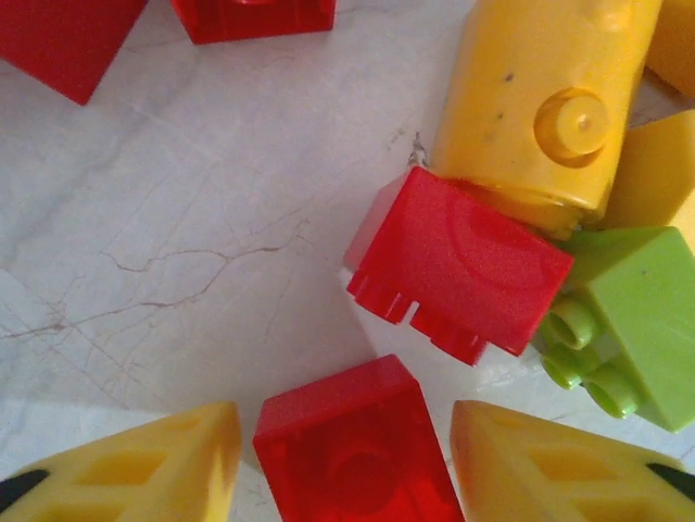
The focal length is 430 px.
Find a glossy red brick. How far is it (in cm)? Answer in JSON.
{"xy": [353, 457], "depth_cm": 7.6}
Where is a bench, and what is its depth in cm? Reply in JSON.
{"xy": [163, 218], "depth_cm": 9.5}
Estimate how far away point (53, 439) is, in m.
0.095
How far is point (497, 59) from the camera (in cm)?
7.7
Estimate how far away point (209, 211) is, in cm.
9.6
